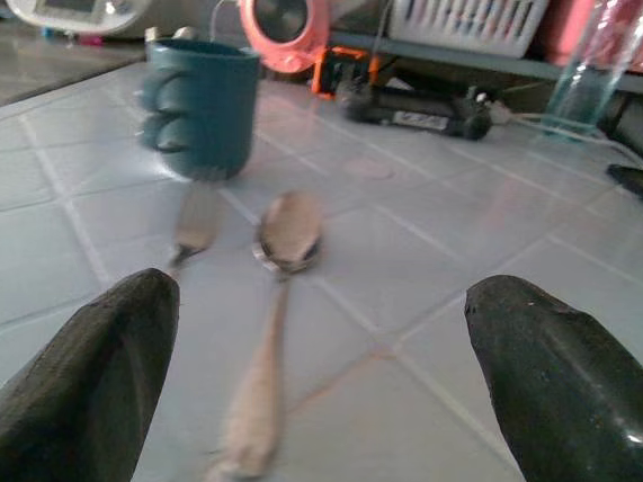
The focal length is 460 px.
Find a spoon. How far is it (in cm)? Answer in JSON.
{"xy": [270, 327], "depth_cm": 21.9}
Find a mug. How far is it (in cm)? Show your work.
Pixel: (198, 104)
Endpoints: (140, 105), (253, 115)
Apparent size = sqrt((253 - 140)^2 + (115 - 105)^2) = 113 px
Real size: about 8.0 cm
Distance from the camera = focal length * real size / apparent size = 460 * 8.0 / 113 = 32.6 cm
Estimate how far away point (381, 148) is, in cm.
49.8
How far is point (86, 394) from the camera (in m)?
0.061
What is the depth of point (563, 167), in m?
0.543
